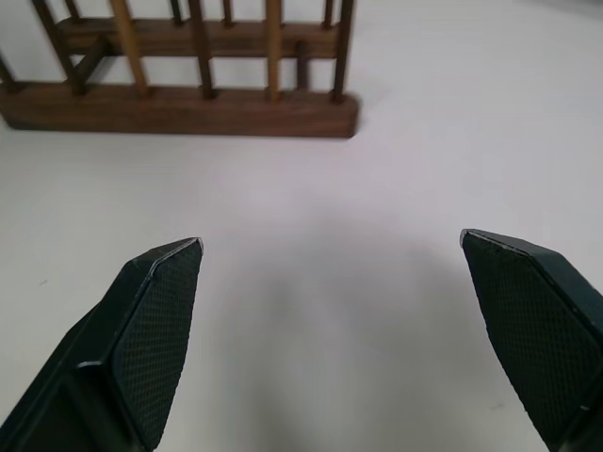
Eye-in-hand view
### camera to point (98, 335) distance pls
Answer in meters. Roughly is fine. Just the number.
0.06

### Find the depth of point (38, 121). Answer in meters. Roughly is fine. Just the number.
0.21

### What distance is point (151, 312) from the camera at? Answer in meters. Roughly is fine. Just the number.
0.07

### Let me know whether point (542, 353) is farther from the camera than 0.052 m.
Yes

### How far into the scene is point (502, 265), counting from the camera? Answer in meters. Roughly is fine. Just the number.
0.08

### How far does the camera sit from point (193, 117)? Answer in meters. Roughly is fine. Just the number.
0.21

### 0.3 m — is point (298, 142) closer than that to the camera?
Yes

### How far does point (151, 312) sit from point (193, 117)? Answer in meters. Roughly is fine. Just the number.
0.16

